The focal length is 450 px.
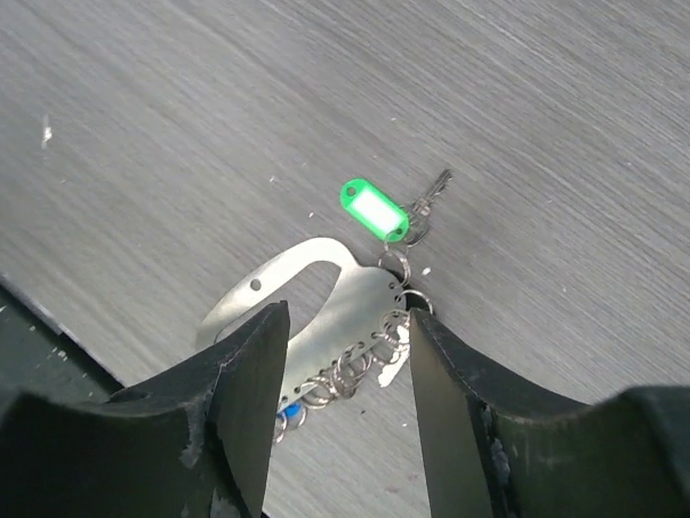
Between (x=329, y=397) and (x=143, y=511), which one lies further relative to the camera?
(x=329, y=397)

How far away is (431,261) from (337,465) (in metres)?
0.143

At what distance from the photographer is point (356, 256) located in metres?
0.281

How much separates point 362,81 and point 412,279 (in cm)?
12.7

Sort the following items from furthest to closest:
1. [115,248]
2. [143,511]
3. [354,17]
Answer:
[115,248] > [354,17] > [143,511]

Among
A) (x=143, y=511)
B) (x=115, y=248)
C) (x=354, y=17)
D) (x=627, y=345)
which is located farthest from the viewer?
(x=115, y=248)

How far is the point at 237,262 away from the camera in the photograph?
0.960ft

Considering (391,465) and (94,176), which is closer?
(391,465)

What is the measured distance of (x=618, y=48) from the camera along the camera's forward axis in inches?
10.07

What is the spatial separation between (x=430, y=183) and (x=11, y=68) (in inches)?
11.94

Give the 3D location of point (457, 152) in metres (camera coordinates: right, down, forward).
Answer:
(0.068, -0.064, 0.271)

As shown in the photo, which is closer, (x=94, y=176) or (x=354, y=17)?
(x=354, y=17)

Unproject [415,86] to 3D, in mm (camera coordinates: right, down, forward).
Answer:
(43, -106, 275)

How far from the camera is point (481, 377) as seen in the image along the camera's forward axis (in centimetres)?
8.6

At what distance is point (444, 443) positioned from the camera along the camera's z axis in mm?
92

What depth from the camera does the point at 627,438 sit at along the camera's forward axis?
0.037 metres

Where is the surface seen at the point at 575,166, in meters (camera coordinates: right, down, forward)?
(0.136, -0.055, 0.260)

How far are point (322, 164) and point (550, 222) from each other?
0.143 metres

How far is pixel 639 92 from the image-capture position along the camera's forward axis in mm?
254

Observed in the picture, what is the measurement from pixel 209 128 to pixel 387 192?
0.125m

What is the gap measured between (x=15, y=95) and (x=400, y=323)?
1.020 ft

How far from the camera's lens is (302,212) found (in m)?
0.286

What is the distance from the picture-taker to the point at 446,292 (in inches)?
10.71
